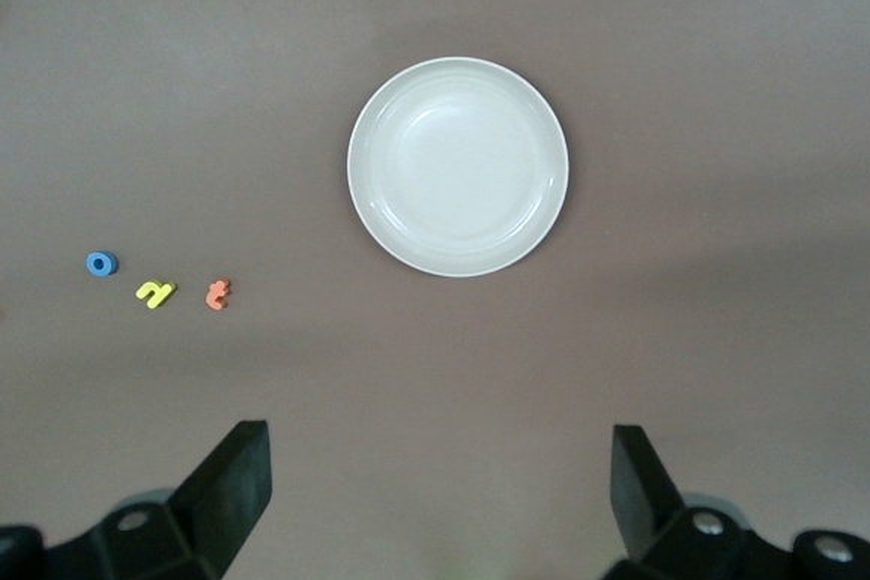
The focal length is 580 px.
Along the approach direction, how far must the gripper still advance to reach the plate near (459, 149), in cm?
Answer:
38.5 cm
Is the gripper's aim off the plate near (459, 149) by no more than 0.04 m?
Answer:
no
